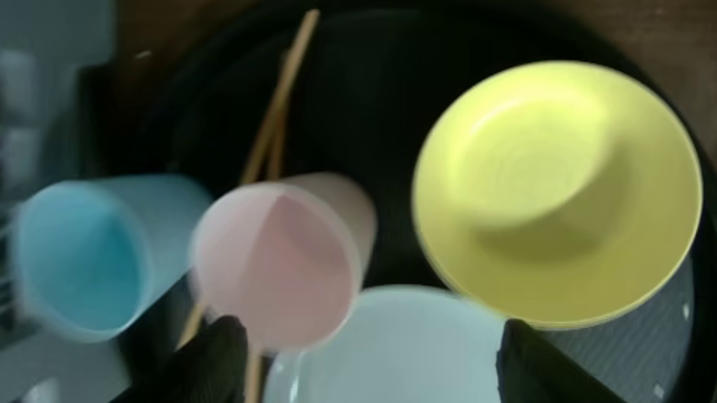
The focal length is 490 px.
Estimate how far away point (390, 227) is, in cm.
28.0
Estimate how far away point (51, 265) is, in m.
0.246
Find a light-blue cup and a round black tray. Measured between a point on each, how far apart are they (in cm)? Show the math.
Light-blue cup: at (104, 230), depth ≈ 25.9 cm
Round black tray: at (418, 36), depth ≈ 25.9 cm
Offset in the image plane ≈ 19.7 cm
Depth offset = 25.9 − 25.9 = 0.0 cm
Total distance = √(offset in the image plane² + depth offset²) = √(19.7² + 0.0²) = 19.7 cm
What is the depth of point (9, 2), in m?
0.242
